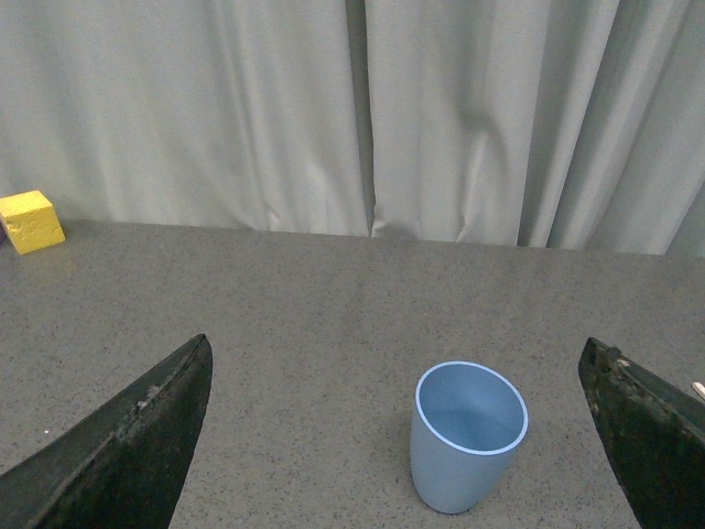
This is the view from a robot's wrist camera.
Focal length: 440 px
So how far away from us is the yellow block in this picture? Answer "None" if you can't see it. Approx. 0.602 m.
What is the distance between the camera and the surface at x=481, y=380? Approx. 0.335 m.
